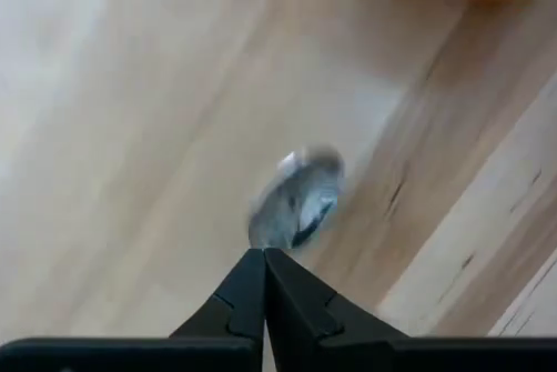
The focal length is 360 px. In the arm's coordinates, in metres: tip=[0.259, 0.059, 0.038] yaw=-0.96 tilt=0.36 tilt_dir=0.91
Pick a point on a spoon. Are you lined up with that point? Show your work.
Spoon: pixel (297, 202)
Spot straight below the gripper: (269, 245)
Offset right in the picture ≈ 0.012 m
Offset up in the picture ≈ 0.019 m
Picture right, in the arm's axes = (cos(yaw), sin(yaw)) = (cos(-0.96), sin(-0.96)) = (0.574, -0.819)
Picture up, in the arm's axes = (-sin(yaw), cos(yaw)) = (0.819, 0.574)
Move = offset right × picture right + offset up × picture up = 0.012 × (0.574, -0.819) + 0.019 × (0.819, 0.574) = (0.022, 0.001) m
Target = tip + move = (0.259, 0.059) + (0.022, 0.001) = (0.281, 0.060) m
Length of the move = √(0.022² + 0.001²) = 0.022 m
Lined up (within 0.02 m)? 0.022 ≥ 0.02, so no
